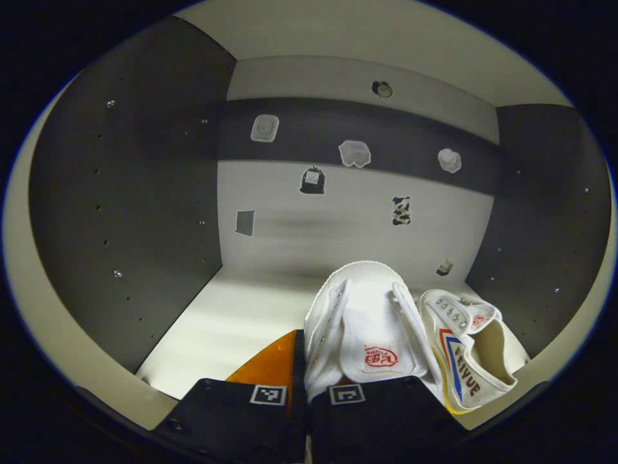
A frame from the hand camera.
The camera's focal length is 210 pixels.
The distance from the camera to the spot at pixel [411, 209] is 309 millimetres.
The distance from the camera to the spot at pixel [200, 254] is 292 millimetres.
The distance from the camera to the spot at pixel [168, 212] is 204 millimetres.
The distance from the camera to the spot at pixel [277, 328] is 242 millimetres.
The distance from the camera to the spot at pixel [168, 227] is 208 millimetres.
